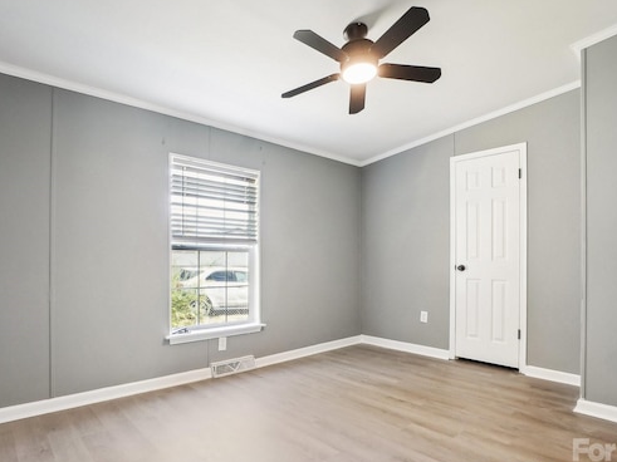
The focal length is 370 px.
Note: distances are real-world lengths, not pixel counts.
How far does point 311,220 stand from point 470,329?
86.4 inches

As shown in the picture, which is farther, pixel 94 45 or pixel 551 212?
pixel 551 212

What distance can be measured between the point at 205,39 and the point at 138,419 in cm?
265

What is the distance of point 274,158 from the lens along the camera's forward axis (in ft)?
14.0

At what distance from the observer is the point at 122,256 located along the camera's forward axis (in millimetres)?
3059

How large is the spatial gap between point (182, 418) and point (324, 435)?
103cm

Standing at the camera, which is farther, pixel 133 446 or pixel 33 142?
pixel 33 142

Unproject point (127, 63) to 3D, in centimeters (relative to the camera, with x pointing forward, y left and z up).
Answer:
(266, 130, 120)

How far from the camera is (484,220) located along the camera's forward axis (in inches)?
157

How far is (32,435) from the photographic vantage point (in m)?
2.29

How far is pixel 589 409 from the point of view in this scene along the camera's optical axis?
264 cm

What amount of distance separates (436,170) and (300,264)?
6.43 ft

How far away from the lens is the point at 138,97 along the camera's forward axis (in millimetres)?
3161

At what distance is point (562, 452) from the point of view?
2138 millimetres

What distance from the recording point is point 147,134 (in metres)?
3.27

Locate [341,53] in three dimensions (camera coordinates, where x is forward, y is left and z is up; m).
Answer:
(2.17, -0.19, 1.02)

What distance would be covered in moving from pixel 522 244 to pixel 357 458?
9.00 ft

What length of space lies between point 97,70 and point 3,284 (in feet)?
5.48

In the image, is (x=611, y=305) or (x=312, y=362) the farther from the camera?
(x=312, y=362)

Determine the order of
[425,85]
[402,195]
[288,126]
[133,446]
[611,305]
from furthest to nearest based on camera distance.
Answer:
[402,195]
[288,126]
[425,85]
[611,305]
[133,446]

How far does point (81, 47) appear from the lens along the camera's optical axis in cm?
244

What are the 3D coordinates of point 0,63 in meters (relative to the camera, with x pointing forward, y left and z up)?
(2.57, 2.16, 1.17)

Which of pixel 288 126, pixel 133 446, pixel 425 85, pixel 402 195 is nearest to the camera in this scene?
pixel 133 446
